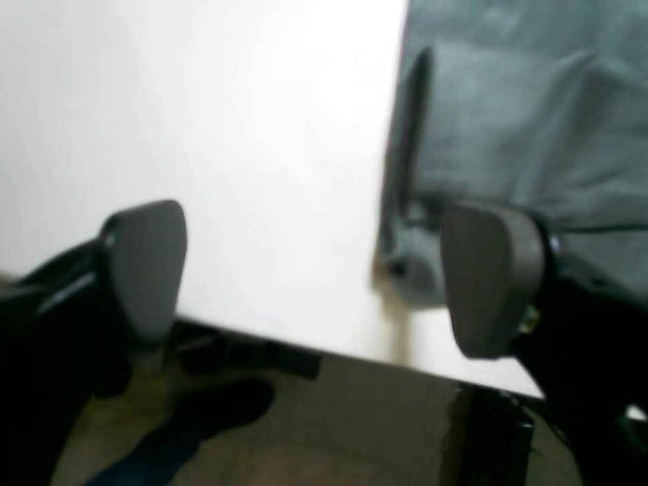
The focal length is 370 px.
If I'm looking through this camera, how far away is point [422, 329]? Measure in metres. about 0.151 metres
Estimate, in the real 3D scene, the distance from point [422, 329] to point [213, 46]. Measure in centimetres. about 15.3 centimetres
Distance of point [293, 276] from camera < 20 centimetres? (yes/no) yes
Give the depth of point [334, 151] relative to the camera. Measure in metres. about 0.156 metres
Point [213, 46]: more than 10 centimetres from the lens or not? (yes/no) yes
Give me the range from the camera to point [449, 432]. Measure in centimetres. about 88.6 centimetres
